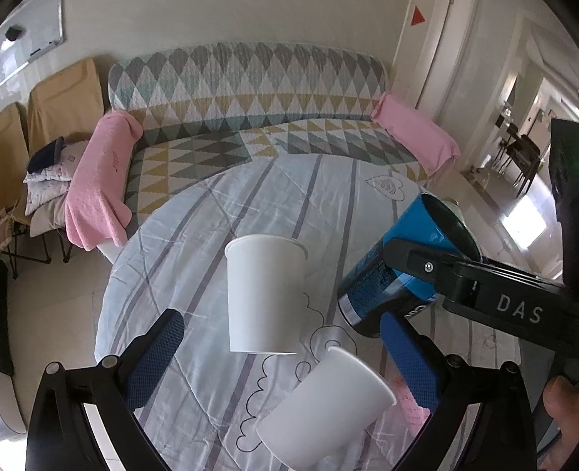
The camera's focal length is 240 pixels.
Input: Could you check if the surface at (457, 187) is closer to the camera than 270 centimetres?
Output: yep
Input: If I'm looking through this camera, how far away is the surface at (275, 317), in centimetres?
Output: about 16.1 centimetres
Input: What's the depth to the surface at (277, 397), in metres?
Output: about 0.166 metres
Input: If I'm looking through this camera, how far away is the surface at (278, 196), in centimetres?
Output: about 30.5 centimetres
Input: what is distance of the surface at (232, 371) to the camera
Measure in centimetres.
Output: about 17.4 centimetres
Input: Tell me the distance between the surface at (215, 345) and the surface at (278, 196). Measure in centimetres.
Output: about 19.6 centimetres
